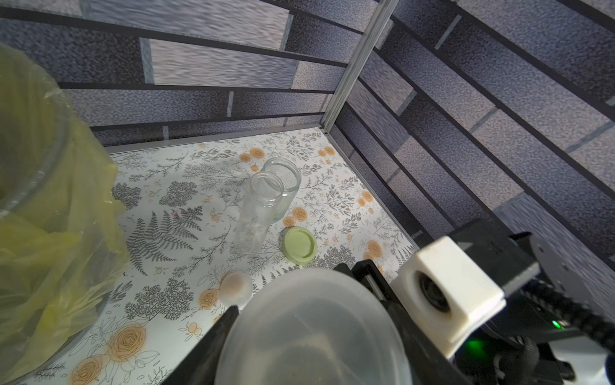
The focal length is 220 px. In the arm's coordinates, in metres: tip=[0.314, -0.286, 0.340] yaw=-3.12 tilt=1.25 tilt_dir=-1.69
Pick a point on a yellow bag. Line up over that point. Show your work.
Yellow bag: pixel (62, 245)
Where the gripper would land: (311, 313)
Error right in the picture ≈ -0.143 m
Error up in the picture ≈ 0.045 m
Picture right, in the arm's axes = (cos(yaw), sin(yaw)) = (cos(-3.12), sin(-3.12)) = (-1.000, -0.022)
Picture up, in the arm's axes = (-sin(yaw), cos(yaw)) = (0.022, -1.000)
Move = error right × picture right + error up × picture up = -0.143 × (-1.000, -0.022) + 0.045 × (0.022, -1.000) = (0.144, -0.042) m
Target = tip + move = (0.314, -0.286) + (0.144, -0.042) = (0.458, -0.328) m
Length of the move = √(0.144² + (-0.042)²) = 0.150 m
Already lined up (within 0.02 m)? 0.150 ≥ 0.02, so no
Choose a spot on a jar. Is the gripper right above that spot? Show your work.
Jar: pixel (263, 187)
Where the gripper would land: (311, 313)
Error right in the picture ≈ -0.015 m
Error up in the picture ≈ 0.195 m
Picture right, in the arm's axes = (cos(yaw), sin(yaw)) = (cos(-3.12), sin(-3.12)) = (-1.000, -0.022)
Picture up, in the arm's axes = (-sin(yaw), cos(yaw)) = (0.022, -1.000)
Move = error right × picture right + error up × picture up = -0.015 × (-1.000, -0.022) + 0.195 × (0.022, -1.000) = (0.019, -0.195) m
Target = tip + move = (0.314, -0.286) + (0.019, -0.195) = (0.333, -0.481) m
Length of the move = √(0.019² + (-0.195)²) = 0.196 m
Lined up (within 0.02 m)? 0.196 ≥ 0.02, so no
